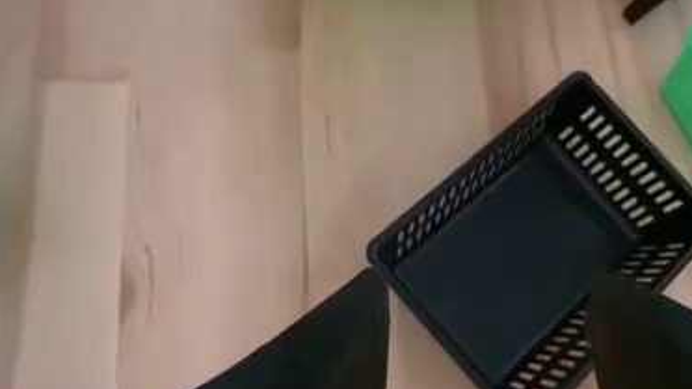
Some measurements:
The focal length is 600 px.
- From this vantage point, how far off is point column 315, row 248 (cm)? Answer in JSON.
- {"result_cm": 33.1}
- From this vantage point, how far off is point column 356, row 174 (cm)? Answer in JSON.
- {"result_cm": 34.4}
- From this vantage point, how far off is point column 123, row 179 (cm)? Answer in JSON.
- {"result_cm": 33.6}
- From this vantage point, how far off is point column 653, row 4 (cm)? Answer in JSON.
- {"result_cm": 35.8}
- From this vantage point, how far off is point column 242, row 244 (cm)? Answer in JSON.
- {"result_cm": 33.0}
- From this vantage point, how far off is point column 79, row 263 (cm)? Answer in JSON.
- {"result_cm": 32.3}
